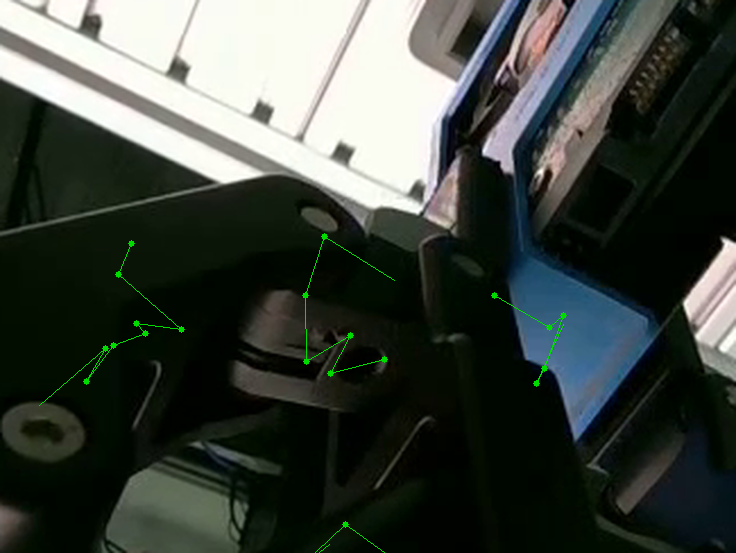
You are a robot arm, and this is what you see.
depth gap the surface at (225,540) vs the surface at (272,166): 98.7 cm
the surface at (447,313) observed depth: 10.3 cm
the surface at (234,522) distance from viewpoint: 139.0 cm
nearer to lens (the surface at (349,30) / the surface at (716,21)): the surface at (716,21)
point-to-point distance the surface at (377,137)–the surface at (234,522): 108.6 cm
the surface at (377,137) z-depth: 41.9 cm
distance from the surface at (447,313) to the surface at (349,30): 31.6 cm
